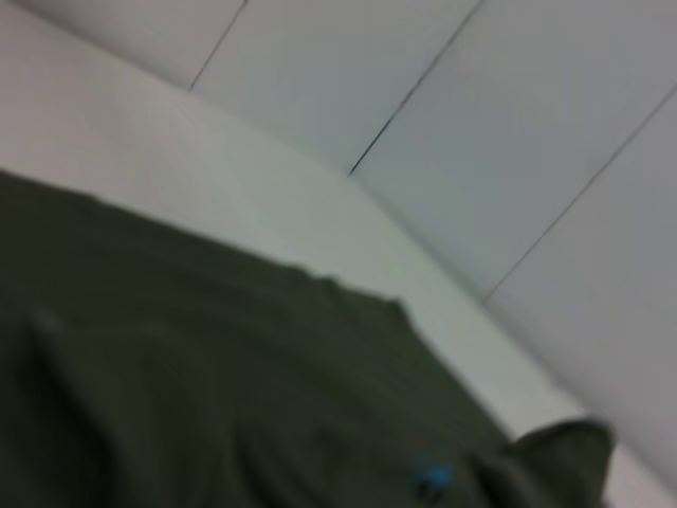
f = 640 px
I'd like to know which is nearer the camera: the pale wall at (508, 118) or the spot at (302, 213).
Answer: the spot at (302, 213)
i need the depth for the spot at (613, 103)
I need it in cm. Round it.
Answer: approximately 100 cm
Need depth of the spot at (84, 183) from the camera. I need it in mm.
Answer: approximately 507 mm
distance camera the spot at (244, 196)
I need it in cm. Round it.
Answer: approximately 72 cm
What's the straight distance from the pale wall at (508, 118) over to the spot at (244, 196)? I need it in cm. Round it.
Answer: approximately 58 cm
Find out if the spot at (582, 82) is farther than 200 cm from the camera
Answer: nope
